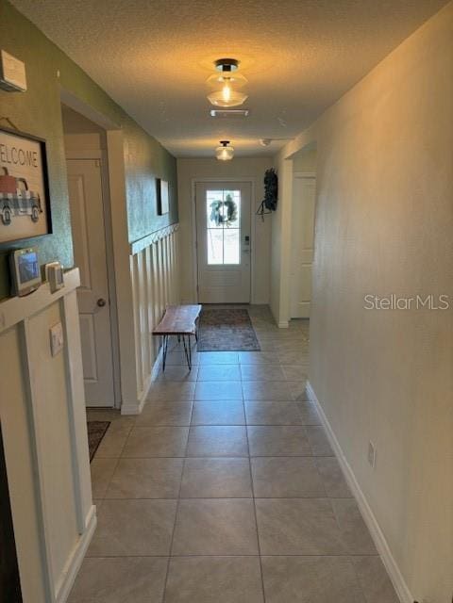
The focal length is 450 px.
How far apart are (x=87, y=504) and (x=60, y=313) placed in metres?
1.00

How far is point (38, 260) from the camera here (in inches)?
61.7

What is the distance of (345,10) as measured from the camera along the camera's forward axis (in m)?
1.43

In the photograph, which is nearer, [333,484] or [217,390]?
[333,484]

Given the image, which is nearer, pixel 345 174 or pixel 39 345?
pixel 39 345

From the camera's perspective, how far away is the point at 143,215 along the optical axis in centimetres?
386

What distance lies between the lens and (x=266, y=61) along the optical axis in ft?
6.30

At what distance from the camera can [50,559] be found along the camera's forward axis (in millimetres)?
1670

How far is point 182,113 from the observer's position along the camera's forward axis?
10.1 ft

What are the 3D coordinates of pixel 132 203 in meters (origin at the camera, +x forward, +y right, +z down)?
(3.40, -0.71, -0.74)

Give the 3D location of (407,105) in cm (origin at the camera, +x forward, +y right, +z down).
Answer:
(176, 71, -77)

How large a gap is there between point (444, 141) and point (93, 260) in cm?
257

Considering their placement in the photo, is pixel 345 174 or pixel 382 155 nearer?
pixel 382 155

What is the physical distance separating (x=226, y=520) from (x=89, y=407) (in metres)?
1.73

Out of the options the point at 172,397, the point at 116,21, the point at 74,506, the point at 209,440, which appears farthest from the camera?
the point at 172,397

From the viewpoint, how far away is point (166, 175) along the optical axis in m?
5.43

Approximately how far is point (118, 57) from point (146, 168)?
220 cm

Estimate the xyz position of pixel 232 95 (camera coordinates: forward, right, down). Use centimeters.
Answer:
(201, 3, -92)

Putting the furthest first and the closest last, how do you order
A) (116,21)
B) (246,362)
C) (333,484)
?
(246,362) > (333,484) > (116,21)

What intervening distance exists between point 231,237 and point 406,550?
18.1 ft

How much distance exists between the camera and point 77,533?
6.76 ft

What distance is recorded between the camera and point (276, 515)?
234cm

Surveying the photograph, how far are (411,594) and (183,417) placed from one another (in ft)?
6.58
